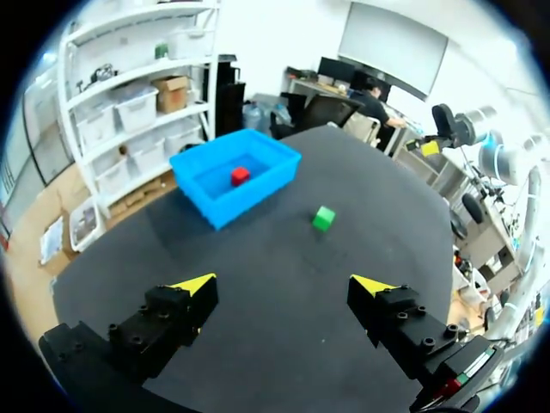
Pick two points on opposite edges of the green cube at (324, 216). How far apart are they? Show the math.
Physical size ≈ 4.6 cm
Edge pixels: (318, 229), (328, 208)
Apparent size = √((328 − 318)² + (229 − 208)²) = 23 px
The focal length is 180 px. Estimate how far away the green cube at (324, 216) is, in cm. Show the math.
Distance from the camera = focal length × physical size ÷ apparent size = 180 × 4.6 ÷ 23 = 36.0 cm
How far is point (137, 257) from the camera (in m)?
0.224
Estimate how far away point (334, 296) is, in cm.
25.8
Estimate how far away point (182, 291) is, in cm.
7.4
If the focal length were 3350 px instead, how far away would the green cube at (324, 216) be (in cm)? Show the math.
Distance from the camera = focal length × physical size ÷ apparent size = 3350 × 4.6 ÷ 23 = 670.0 cm
